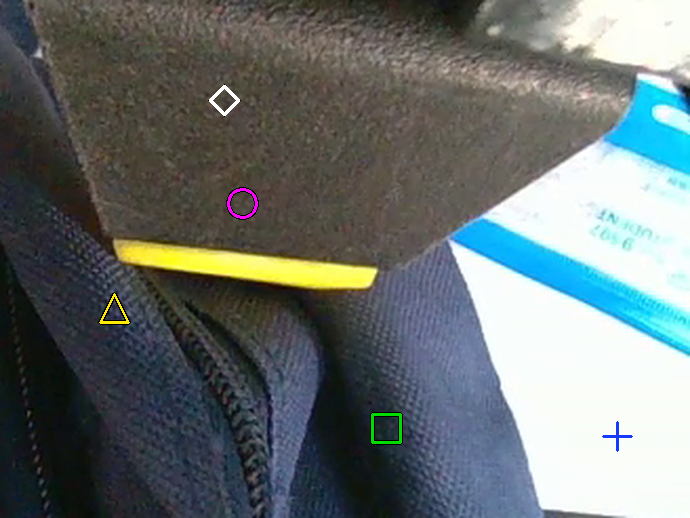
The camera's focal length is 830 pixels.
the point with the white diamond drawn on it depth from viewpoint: 6 cm
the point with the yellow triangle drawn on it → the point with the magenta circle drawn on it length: 2 cm
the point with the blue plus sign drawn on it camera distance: 24 cm
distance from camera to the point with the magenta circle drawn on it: 8 cm
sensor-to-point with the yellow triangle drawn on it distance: 9 cm
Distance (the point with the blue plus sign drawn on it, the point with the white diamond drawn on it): 20 cm
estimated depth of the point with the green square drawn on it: 11 cm
